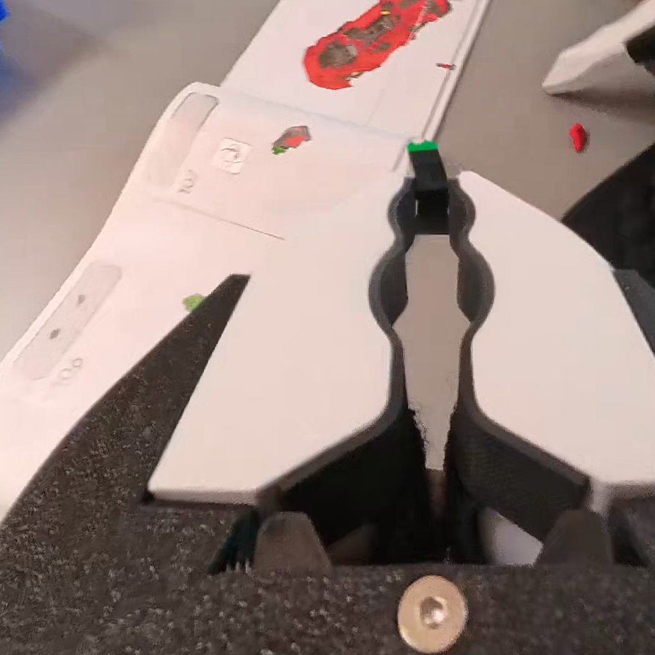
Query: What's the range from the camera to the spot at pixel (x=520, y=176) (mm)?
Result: The depth is 267 millimeters.
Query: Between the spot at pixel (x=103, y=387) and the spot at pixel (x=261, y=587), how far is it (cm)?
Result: Approximately 21.3 centimeters.
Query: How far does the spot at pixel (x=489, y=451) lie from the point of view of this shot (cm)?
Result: About 7.2 centimeters.
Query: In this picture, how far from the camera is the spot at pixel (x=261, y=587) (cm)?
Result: I'd say 5.9 centimeters.
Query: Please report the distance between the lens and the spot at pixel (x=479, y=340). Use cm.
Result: It's 8.2 centimeters away.
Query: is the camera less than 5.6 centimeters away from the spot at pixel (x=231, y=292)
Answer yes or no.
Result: no
